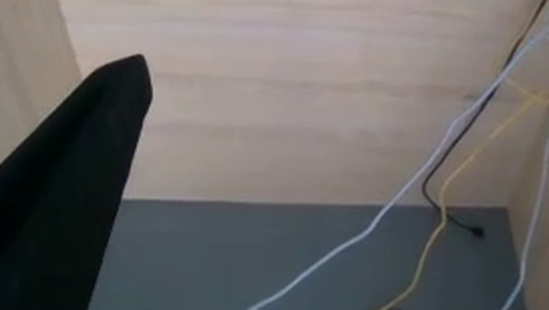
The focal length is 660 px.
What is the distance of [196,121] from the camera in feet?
3.832

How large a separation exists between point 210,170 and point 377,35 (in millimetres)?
438

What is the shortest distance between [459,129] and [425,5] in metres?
0.273

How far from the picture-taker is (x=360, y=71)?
3.427ft

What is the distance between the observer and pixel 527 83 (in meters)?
1.015

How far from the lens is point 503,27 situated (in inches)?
37.54

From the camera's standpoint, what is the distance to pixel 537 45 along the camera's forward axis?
0.948m

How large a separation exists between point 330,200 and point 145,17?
519mm

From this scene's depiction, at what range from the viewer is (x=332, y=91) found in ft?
3.563

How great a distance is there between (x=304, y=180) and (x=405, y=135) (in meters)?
0.220

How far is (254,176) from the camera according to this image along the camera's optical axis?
127.0 cm

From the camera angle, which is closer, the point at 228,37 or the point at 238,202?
the point at 228,37

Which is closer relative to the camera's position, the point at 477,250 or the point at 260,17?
the point at 260,17

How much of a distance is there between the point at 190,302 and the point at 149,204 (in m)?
0.219

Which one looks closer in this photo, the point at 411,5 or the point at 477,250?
the point at 411,5

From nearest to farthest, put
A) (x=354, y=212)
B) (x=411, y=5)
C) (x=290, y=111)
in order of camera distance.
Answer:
(x=411, y=5) → (x=290, y=111) → (x=354, y=212)

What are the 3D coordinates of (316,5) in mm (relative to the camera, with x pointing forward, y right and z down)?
(955, 63, -214)

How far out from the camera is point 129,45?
1047mm

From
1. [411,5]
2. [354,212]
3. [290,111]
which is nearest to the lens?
[411,5]

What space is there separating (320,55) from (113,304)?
567 millimetres

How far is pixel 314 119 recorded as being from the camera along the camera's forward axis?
1142 millimetres

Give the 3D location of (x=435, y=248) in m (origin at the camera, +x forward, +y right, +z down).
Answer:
(1.240, 0.302, 0.174)

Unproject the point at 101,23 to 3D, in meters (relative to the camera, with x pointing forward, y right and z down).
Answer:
(1.012, -0.247, -0.193)
